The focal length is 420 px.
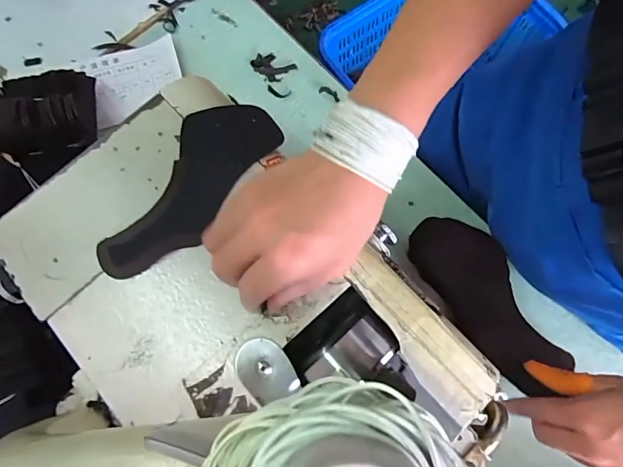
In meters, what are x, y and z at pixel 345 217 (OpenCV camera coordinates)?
(0.020, -0.009, 0.246)

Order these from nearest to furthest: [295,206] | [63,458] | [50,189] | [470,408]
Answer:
[63,458]
[295,206]
[470,408]
[50,189]

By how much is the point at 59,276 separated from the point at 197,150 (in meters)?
0.142

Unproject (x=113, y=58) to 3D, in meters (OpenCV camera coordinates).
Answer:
(-0.244, -0.216, 0.503)

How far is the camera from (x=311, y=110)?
19.23 inches

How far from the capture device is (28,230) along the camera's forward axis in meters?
0.319

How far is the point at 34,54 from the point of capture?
50.6cm

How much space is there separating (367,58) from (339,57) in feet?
0.358

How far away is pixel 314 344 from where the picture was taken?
0.984 feet

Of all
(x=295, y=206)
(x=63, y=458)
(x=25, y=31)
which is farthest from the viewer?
(x=25, y=31)

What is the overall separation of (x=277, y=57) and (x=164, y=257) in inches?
12.27

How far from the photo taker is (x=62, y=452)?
18.4 cm

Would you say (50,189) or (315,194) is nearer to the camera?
(315,194)

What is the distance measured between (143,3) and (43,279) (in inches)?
15.13

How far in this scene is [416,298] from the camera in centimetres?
30.6

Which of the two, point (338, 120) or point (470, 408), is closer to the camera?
point (338, 120)

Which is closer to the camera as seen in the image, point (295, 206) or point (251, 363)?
point (295, 206)

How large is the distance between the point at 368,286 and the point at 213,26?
1.316 ft

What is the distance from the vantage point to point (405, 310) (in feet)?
0.992

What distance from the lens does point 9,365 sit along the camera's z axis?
290mm

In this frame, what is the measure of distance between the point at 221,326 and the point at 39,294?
0.141 metres

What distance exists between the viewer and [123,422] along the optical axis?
287 mm

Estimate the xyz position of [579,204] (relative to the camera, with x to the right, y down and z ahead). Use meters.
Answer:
(0.195, -0.021, 0.308)
